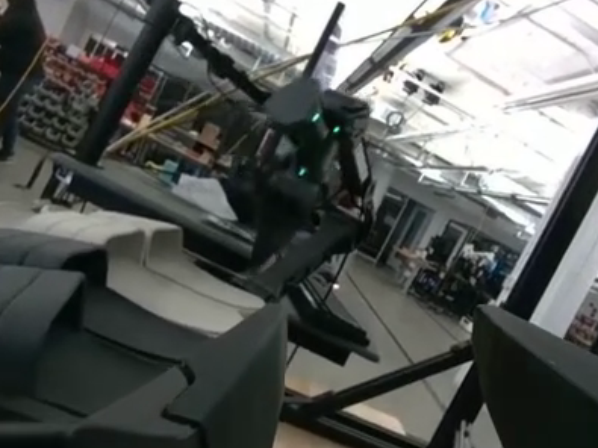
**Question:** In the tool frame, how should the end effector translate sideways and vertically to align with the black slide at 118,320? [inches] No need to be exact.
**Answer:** left by 7 in, then down by 5 in

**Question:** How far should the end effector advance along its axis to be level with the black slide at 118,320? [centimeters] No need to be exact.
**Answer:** 21 cm

